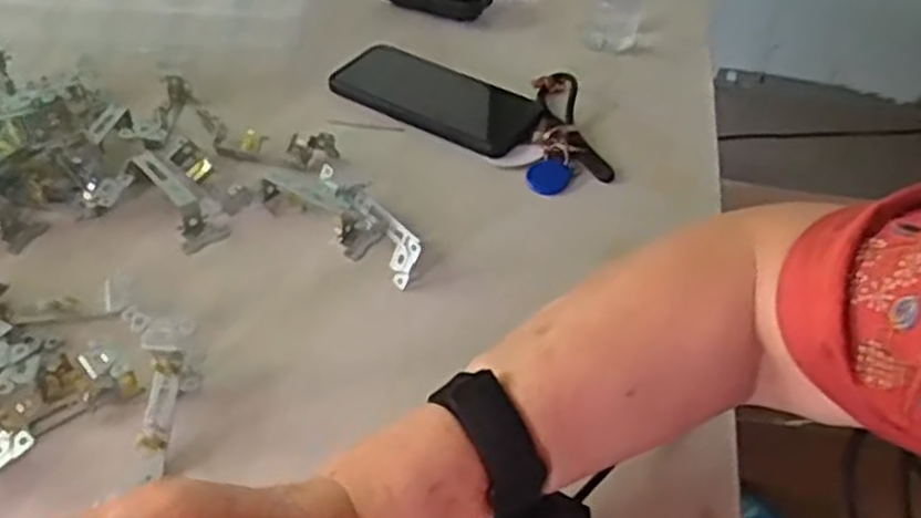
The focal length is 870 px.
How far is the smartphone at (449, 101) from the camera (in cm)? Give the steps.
Opposite edges: (340, 67), (529, 138)
Physical size across the view ~ 16.5 cm
Size in pixels = sqrt((529 - 340)**2 + (138 - 67)**2) = 202 px
Distance from the camera = focal length * physical size / size in pixels = 870 * 16.5 / 202 = 71.1 cm
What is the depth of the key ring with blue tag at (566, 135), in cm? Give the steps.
Opposite edges: (557, 72), (602, 182)
Physical size across the view ~ 9.4 cm
Size in pixels = sqrt((602 - 557)**2 + (182 - 72)**2) = 119 px
Distance from the camera = focal length * physical size / size in pixels = 870 * 9.4 / 119 = 68.7 cm
